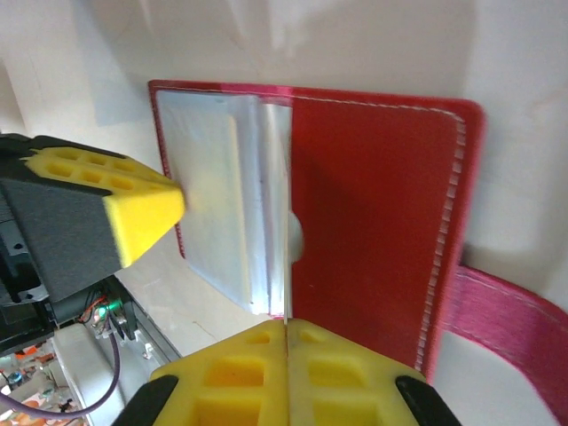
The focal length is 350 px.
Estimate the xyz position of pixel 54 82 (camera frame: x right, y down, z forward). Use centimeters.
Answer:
(-22.4, -12.9, 34.0)

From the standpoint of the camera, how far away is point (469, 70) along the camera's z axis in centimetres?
7.4

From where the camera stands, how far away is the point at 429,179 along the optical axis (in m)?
0.082

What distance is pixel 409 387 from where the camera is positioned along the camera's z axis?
0.059m

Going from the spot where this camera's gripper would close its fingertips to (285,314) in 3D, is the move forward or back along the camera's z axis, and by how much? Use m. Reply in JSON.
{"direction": "forward", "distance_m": 0.029}

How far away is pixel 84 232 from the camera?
0.451 feet

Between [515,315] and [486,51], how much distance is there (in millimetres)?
59

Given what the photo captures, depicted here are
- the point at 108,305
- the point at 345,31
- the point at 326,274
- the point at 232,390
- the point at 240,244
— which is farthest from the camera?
the point at 108,305

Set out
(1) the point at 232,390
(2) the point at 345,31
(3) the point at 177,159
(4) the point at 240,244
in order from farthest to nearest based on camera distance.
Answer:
1. (3) the point at 177,159
2. (4) the point at 240,244
3. (2) the point at 345,31
4. (1) the point at 232,390

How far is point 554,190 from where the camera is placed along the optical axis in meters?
0.069

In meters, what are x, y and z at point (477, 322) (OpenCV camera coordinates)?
(0.050, 0.028, 0.089)

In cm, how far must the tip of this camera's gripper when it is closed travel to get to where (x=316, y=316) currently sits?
3.8

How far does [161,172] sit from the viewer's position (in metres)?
0.211

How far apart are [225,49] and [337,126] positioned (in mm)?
62

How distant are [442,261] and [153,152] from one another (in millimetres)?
176

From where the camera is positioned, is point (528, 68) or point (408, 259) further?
point (408, 259)

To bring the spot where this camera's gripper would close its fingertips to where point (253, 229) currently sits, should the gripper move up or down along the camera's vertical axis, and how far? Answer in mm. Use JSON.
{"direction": "up", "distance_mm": 27}

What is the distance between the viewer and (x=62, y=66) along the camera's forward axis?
0.301 metres

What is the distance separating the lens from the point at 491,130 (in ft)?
0.245

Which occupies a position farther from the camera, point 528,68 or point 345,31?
point 345,31

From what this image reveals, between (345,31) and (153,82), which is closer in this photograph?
(345,31)

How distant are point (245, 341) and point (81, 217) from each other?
9.4 centimetres

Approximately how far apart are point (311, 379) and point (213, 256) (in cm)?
10.4

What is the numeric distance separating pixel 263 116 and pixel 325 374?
0.083m

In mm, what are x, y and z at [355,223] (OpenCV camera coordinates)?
(22, 3, 103)

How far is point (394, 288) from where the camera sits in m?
0.100

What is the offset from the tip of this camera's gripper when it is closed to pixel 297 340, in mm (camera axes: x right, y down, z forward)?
(2, -5, -16)
